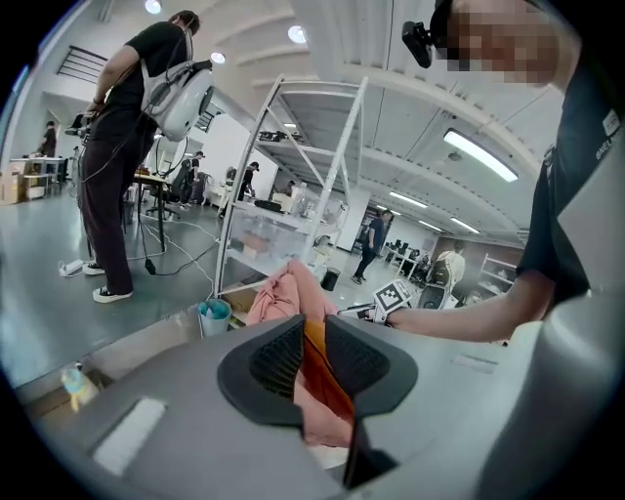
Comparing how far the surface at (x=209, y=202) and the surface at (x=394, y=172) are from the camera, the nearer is the surface at (x=394, y=172).
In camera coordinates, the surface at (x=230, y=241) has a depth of 1.04 m.
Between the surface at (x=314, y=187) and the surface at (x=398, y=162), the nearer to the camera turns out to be the surface at (x=314, y=187).
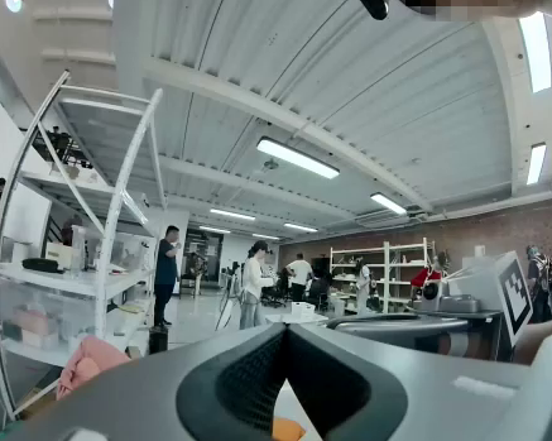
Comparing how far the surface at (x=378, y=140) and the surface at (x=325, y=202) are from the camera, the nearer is the surface at (x=378, y=140).
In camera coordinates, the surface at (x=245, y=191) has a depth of 4.27 m.
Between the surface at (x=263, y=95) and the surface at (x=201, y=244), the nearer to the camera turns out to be the surface at (x=263, y=95).
